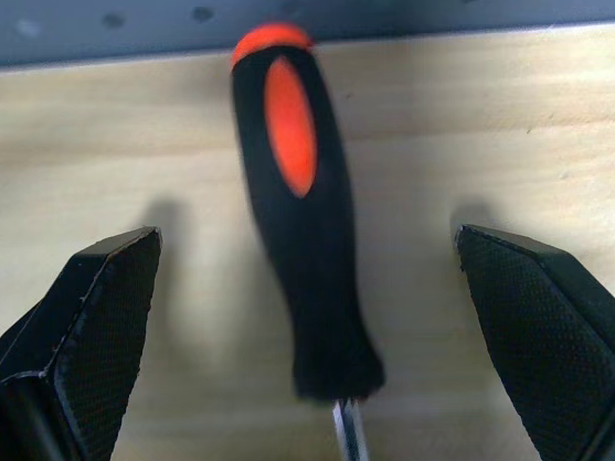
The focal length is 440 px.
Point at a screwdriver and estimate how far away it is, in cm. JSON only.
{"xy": [298, 223], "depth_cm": 9.6}
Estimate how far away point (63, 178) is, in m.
0.126
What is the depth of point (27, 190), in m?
0.125
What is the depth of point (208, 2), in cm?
12.1
